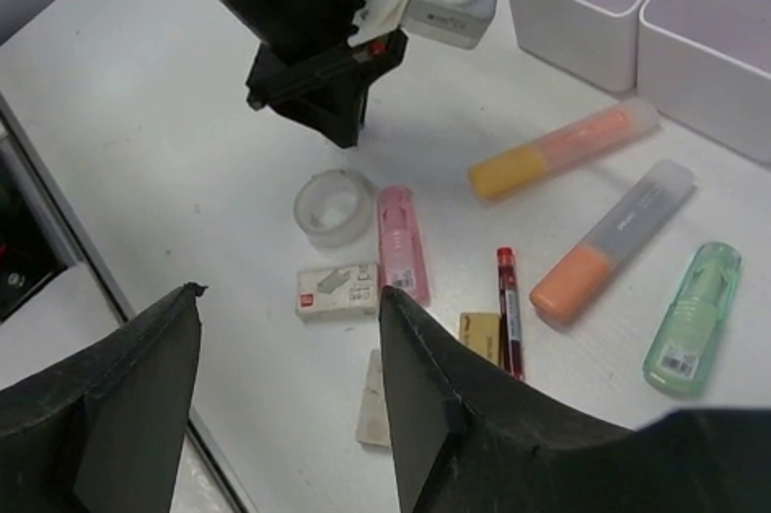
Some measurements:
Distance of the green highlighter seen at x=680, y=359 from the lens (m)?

0.31m

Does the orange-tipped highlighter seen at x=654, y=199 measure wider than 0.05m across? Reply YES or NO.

NO

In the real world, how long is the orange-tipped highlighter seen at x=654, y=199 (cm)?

12cm

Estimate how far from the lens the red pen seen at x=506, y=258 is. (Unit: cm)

38cm

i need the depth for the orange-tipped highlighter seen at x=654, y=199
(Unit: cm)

36cm

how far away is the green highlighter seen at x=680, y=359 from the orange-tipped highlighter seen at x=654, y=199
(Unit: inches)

4in

